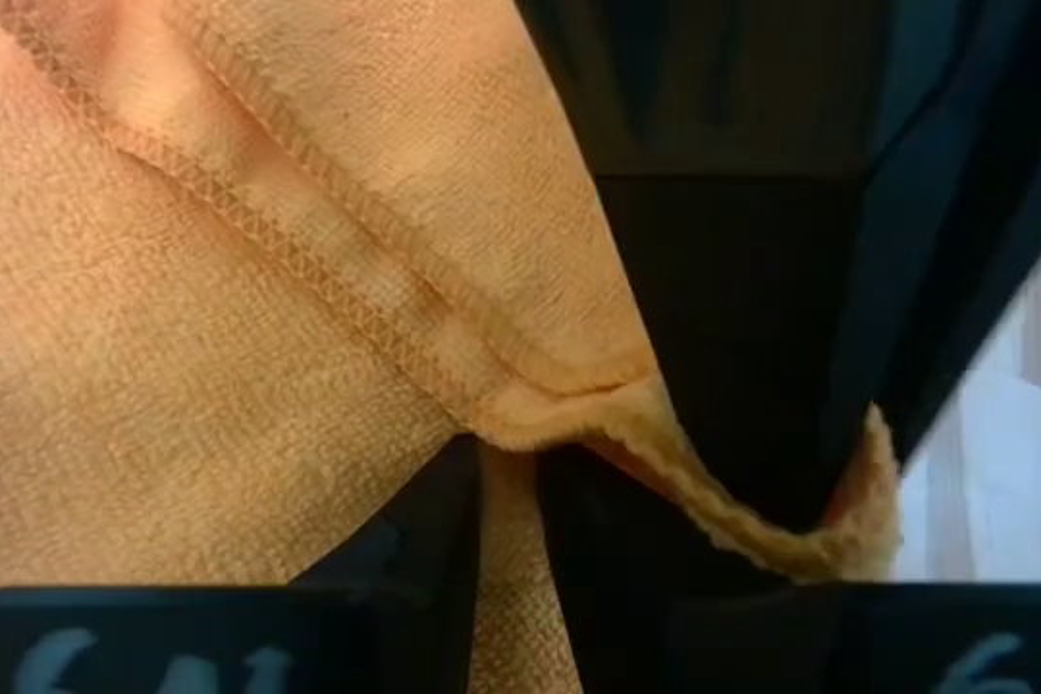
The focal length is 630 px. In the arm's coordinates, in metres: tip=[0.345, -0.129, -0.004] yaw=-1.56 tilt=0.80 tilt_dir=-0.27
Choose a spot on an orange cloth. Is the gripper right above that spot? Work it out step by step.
Orange cloth: pixel (220, 257)
Where the gripper would land: (504, 462)
Gap right in the image ≈ -0.052 m
Gap up in the image ≈ 0.034 m
Image right, in the arm's axes = (cos(yaw), sin(yaw)) = (cos(-1.56), sin(-1.56)) = (0.011, -1.000)
Image up, in the arm's axes = (-sin(yaw), cos(yaw)) = (1.000, 0.011)
Move = gap right · image right + gap up · image up = -0.052 · (0.011, -1.000) + 0.034 · (1.000, 0.011) = (0.033, 0.052) m
Goal = tip + move = (0.345, -0.129) + (0.033, 0.052) = (0.378, -0.077) m
Length of the move = √(0.033² + 0.052²) = 0.062 m
Lined up (within 0.02 m)? 0.062 ≥ 0.02, so no
